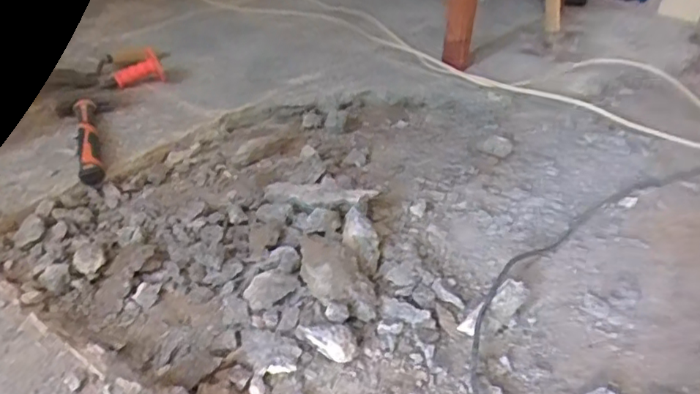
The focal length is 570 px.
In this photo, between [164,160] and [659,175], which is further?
[659,175]

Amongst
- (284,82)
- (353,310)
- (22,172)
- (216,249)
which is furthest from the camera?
(284,82)

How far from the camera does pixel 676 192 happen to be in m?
1.104

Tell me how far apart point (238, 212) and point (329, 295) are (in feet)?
0.769

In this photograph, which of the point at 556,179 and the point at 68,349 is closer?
the point at 68,349

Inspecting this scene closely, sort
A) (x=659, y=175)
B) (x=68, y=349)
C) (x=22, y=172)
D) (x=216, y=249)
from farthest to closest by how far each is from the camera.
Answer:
1. (x=659, y=175)
2. (x=22, y=172)
3. (x=216, y=249)
4. (x=68, y=349)

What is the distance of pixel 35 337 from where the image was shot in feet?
2.184

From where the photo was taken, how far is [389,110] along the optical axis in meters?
1.248

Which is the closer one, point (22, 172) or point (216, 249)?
point (216, 249)

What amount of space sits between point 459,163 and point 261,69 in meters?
0.597

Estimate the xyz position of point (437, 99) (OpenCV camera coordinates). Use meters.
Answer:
(0.206, -0.230, 1.345)

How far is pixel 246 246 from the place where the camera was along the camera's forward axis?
838 mm

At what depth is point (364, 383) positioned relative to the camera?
67.8cm

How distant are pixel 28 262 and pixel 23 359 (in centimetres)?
21.3

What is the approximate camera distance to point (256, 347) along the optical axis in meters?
0.698

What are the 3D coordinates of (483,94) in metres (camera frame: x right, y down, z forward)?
(0.306, -0.235, 1.309)

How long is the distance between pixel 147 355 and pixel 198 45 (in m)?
0.836

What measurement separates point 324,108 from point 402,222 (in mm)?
338

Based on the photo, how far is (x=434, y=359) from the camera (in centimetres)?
71.1

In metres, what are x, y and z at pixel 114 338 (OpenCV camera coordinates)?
(-0.299, 0.180, 0.727)

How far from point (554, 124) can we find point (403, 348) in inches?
32.64

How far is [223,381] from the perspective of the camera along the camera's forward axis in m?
0.661

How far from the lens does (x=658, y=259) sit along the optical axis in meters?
0.924
